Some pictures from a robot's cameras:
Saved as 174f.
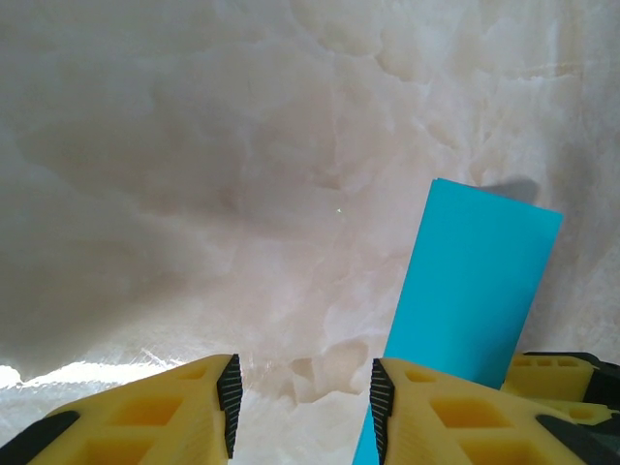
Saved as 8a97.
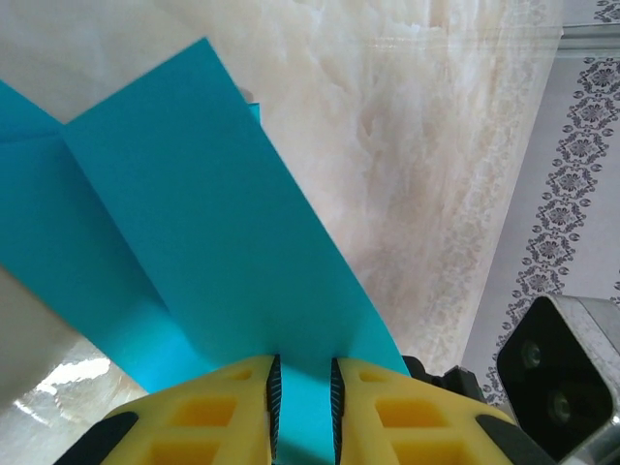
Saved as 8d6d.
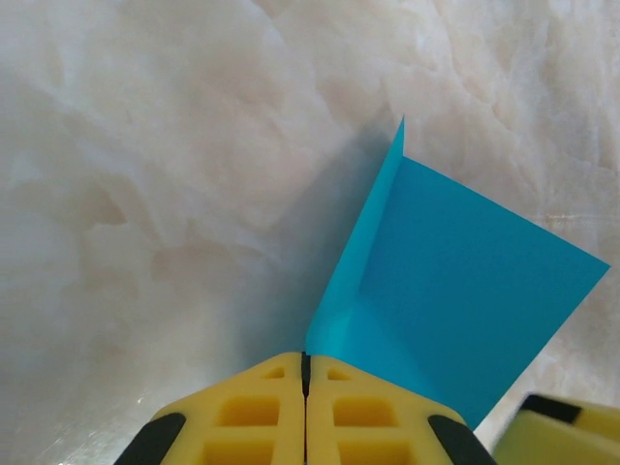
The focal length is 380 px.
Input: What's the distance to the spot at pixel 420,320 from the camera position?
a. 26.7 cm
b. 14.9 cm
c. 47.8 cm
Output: b. 14.9 cm
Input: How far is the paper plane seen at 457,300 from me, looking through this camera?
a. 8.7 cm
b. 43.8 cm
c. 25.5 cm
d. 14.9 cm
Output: d. 14.9 cm
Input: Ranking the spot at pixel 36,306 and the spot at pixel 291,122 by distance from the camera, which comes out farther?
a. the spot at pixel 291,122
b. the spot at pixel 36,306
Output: a. the spot at pixel 291,122
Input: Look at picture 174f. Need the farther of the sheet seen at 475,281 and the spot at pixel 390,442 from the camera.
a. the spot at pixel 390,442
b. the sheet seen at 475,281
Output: b. the sheet seen at 475,281
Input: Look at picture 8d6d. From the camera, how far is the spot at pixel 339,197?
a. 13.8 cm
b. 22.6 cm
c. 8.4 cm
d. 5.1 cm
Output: a. 13.8 cm
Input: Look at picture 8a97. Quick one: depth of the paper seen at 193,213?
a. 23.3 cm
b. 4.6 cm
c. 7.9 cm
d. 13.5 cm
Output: c. 7.9 cm
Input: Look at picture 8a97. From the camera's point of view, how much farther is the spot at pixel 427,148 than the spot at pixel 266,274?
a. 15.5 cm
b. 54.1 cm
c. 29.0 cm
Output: a. 15.5 cm
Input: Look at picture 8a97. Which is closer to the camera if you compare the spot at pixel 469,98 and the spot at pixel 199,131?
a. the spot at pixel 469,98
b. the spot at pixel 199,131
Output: b. the spot at pixel 199,131
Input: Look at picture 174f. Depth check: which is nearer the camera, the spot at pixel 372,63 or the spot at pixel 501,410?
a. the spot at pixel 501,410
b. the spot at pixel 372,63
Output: a. the spot at pixel 501,410
